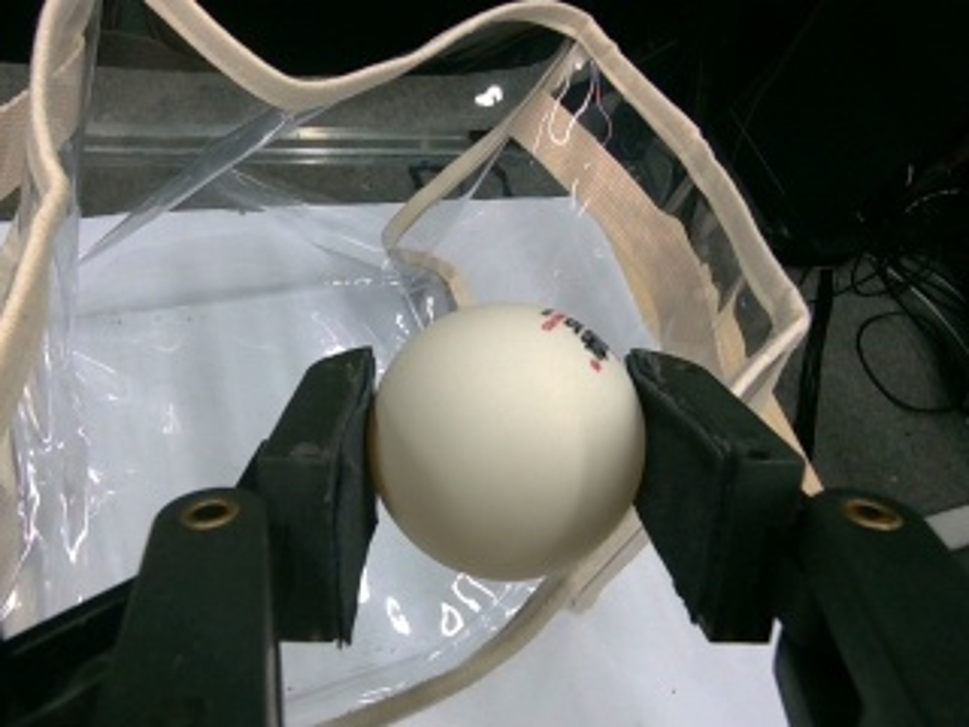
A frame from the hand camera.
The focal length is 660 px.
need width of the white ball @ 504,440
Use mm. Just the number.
37
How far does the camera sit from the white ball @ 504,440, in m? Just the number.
0.083
